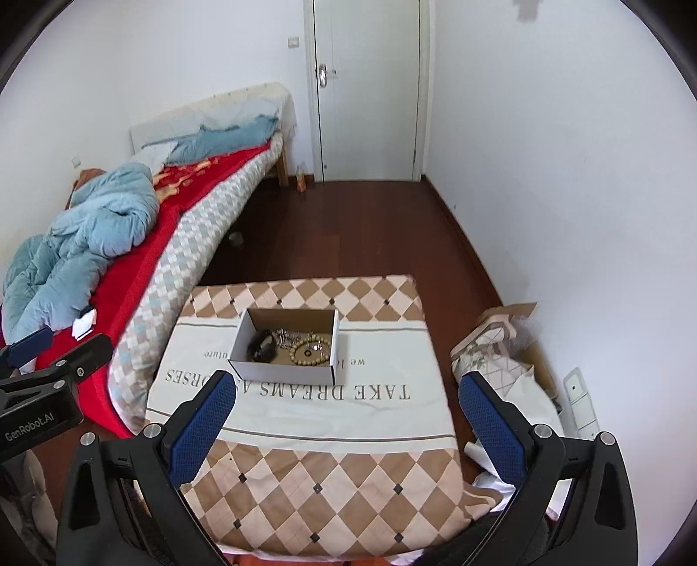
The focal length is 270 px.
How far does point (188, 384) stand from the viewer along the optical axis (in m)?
0.449

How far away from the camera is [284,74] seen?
1.504 meters

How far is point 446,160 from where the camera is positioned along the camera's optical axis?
161.4cm

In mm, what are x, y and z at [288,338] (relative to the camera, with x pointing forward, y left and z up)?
(528, 118, -85)

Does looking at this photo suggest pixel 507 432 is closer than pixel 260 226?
Yes

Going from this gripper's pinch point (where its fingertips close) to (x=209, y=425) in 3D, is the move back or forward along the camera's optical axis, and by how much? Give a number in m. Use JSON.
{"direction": "back", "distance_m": 0.047}

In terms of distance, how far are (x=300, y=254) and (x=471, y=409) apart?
1437mm

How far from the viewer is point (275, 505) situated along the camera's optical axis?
0.305 metres

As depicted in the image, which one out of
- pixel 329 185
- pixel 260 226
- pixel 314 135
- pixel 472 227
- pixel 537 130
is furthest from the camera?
pixel 329 185

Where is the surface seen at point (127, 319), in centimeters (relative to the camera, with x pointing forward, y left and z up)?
(51.6, 56.0, -6.0)

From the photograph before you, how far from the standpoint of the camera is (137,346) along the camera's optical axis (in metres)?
0.498

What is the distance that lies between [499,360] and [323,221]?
4.430ft

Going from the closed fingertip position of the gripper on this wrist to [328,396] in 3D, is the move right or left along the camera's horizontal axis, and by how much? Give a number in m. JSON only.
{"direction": "left", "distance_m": 0.032}

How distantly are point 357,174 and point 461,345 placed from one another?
1.867 metres

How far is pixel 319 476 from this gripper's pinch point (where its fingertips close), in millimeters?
325

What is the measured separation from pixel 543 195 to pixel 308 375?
93.9 cm

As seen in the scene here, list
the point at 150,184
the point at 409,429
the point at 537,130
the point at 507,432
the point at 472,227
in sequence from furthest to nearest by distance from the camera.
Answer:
the point at 472,227 > the point at 150,184 > the point at 537,130 > the point at 409,429 > the point at 507,432

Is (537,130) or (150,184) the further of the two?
(150,184)

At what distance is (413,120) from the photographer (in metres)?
1.813

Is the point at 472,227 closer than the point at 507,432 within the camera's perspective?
No

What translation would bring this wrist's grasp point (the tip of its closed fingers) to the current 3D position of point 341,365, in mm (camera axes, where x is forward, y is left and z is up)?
(358, 11, -93)

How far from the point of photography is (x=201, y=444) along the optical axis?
0.242 ft

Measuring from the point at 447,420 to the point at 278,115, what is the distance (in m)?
2.143

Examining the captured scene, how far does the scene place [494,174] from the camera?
102.8 cm

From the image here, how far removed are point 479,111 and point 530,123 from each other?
18.32 inches

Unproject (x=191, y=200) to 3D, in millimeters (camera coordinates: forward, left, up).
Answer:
(955, 658, 406)

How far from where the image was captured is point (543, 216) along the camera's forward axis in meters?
0.730
